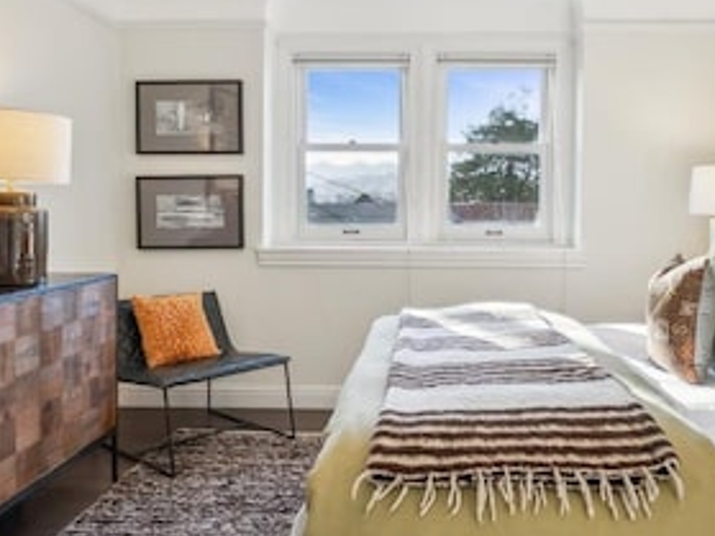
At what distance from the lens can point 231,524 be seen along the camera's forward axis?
2.60 metres

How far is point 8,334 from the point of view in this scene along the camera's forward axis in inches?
92.6

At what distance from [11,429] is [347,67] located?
2.70 meters

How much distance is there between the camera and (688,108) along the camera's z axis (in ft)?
12.1

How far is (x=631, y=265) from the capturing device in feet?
12.5

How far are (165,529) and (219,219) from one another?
1916 millimetres

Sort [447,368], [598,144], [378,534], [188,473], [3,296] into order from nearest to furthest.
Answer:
[378,534], [447,368], [3,296], [188,473], [598,144]

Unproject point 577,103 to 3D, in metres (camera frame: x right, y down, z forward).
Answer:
(1.28, -0.95, 3.91)

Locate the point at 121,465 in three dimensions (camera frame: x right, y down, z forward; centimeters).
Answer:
(-102, 86, 330)

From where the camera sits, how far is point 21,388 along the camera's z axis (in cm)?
243

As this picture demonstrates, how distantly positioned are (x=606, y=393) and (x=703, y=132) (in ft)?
9.13

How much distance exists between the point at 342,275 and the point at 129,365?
1.22 meters

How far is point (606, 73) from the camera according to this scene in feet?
12.3

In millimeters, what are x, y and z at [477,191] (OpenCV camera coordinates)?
(742, -469, 4177)

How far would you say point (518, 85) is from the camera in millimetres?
4105

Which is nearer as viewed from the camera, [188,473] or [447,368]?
[447,368]

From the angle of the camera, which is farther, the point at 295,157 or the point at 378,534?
the point at 295,157

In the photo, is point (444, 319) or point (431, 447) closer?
point (431, 447)

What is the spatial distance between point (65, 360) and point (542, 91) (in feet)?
9.58

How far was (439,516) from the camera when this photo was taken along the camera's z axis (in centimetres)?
119

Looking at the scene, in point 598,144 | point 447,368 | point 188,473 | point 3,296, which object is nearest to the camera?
point 447,368

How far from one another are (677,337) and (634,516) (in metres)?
0.88

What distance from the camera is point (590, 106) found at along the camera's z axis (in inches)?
149
